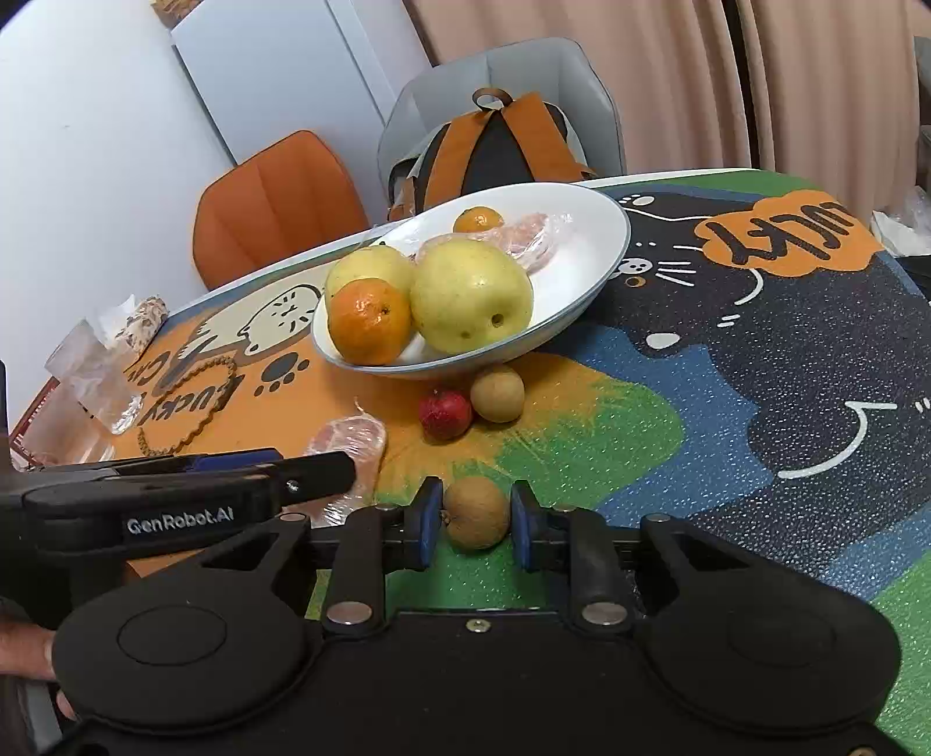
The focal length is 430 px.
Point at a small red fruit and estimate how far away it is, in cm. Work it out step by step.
Location: (444, 410)
Endpoints: (419, 414), (472, 414)
Size in pixels = 472 - 419 = 53 px
True size ≈ 2.5 cm
Depth = focal length · true size / size in pixels = 430 · 2.5 / 53 = 20.3 cm
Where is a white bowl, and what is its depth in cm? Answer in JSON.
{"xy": [567, 284], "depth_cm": 24.7}
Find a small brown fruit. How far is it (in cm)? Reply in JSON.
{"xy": [476, 510], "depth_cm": 13.4}
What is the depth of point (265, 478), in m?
0.130
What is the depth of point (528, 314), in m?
0.194
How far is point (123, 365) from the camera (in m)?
0.511
